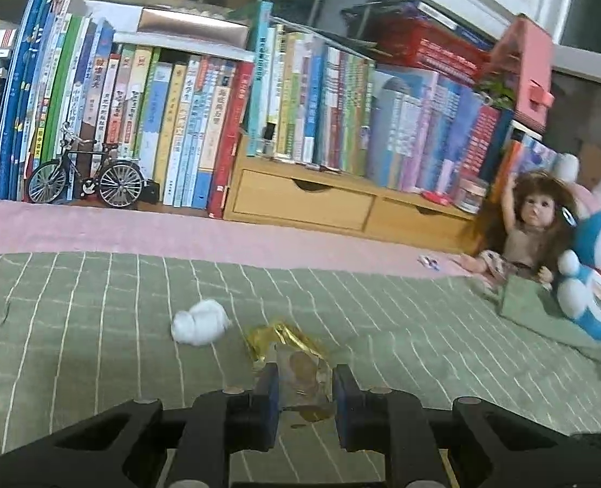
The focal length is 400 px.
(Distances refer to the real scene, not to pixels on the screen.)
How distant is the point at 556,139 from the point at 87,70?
39.35 inches

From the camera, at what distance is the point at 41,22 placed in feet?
1.235

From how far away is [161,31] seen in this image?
1.620 feet

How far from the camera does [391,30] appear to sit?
2.273 feet

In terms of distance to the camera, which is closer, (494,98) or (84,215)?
(84,215)

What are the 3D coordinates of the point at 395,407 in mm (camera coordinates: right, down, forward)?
(23, 39, 90)

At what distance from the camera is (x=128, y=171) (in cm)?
53.7

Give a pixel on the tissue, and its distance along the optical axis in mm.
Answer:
(200, 322), 305 mm

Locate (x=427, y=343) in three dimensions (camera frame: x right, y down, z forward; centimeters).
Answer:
(13.7, 10.6, 41.3)

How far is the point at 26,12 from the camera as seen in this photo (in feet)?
1.180

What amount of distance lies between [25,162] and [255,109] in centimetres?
34.9

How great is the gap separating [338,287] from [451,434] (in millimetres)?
395

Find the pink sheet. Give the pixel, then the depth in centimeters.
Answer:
(150, 238), 46.8 centimeters

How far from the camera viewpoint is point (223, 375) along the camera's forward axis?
28.5 centimetres

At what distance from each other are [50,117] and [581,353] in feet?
2.785

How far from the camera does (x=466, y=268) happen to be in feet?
2.203

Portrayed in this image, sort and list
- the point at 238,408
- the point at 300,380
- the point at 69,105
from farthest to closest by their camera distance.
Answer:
the point at 69,105 > the point at 300,380 > the point at 238,408

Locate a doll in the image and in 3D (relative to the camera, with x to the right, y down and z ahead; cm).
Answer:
(524, 227), at (41.5, -3.7, 67.1)

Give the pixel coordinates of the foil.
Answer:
[280, 342]

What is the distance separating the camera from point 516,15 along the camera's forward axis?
0.773m

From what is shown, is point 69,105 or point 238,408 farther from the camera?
point 69,105
